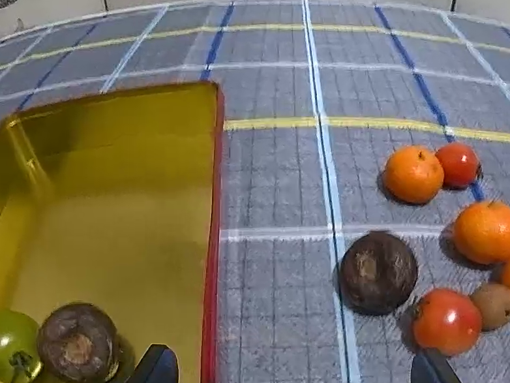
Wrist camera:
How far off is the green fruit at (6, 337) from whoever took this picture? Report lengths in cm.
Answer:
15.1
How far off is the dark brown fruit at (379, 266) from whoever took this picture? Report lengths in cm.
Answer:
19.1
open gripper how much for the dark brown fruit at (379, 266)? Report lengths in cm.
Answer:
3.8
